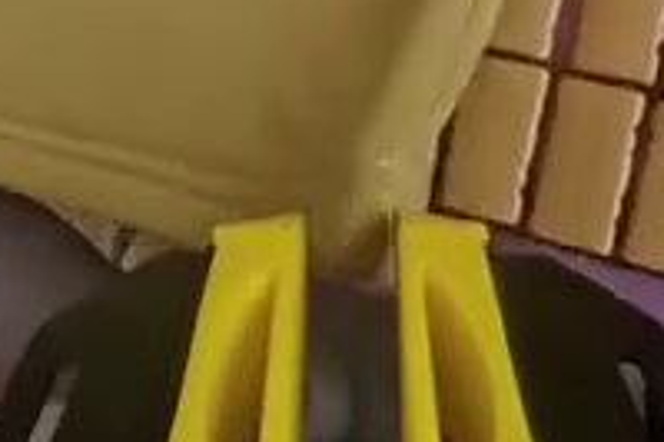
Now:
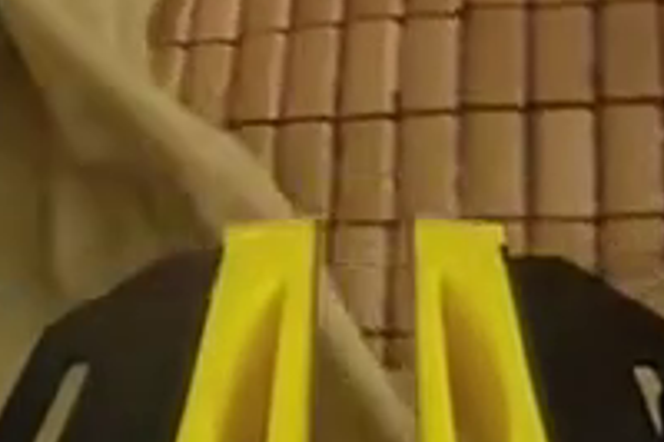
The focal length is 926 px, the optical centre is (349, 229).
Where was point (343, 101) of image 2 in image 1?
out of view
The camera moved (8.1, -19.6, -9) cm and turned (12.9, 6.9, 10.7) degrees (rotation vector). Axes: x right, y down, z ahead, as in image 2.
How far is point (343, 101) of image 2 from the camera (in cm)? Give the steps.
Match in image 1: out of view, so can't triangulate
Depth ~ 34.8 cm
